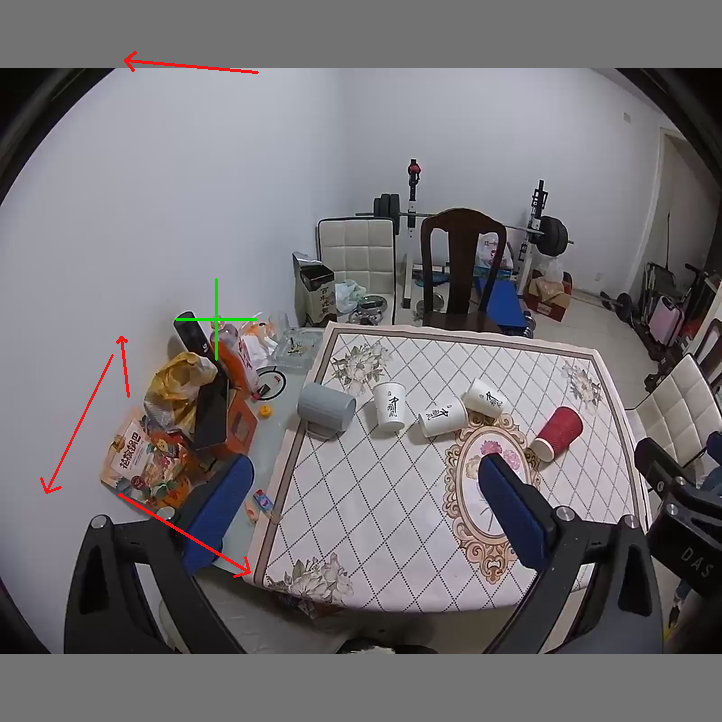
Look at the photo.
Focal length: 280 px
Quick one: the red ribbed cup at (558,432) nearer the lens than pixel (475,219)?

Yes

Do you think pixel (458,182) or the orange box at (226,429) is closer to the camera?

The orange box at (226,429)

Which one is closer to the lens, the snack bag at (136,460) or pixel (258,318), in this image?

The snack bag at (136,460)

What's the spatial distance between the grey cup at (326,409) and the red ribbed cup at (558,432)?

0.485m

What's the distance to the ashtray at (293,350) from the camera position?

0.749m

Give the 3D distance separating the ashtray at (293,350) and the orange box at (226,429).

0.343m

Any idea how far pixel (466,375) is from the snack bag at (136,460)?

0.766m

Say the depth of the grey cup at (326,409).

0.540m

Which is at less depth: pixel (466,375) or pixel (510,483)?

Pixel (510,483)

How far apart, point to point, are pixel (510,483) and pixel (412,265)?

2.458m

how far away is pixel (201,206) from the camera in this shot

0.517m

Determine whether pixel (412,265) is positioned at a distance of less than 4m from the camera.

Yes

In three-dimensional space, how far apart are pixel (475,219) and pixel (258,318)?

1.024m

